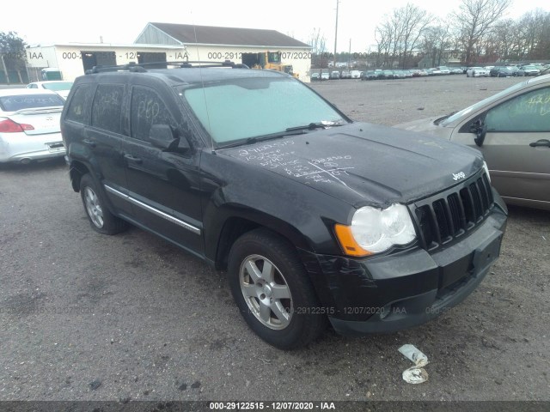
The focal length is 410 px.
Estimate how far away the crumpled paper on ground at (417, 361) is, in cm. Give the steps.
Edges: (412, 344), (412, 384)
Real size ≈ 25.4 cm
Apparent size = 384 − 344 = 40 px
Depth = focal length × real size ÷ apparent size = 410 × 25.4 ÷ 40 = 260.4 cm
